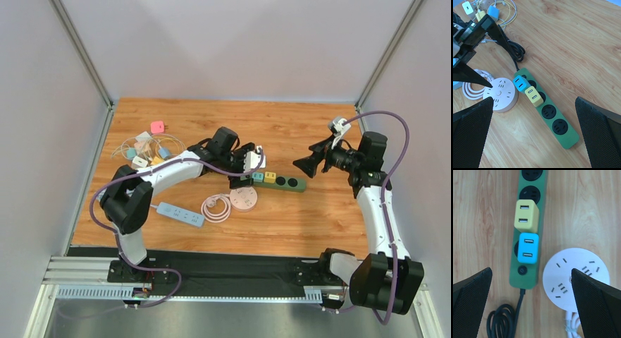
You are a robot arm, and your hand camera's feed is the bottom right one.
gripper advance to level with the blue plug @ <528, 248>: 4 cm
